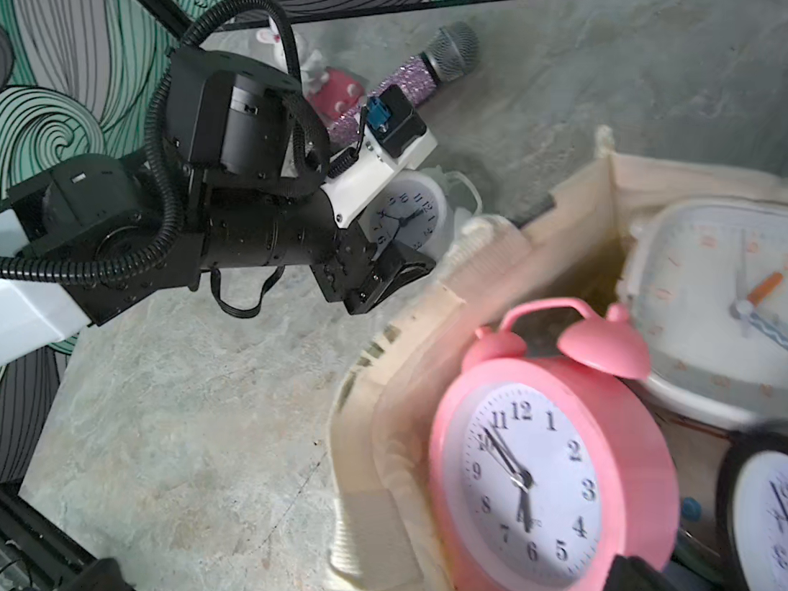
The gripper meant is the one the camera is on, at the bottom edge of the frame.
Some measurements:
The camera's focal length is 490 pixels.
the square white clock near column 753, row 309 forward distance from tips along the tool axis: 0.119 metres
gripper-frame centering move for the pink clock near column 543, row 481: right: 0.080 metres; down: 0.068 metres
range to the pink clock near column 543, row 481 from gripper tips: 0.142 metres
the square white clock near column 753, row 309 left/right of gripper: right
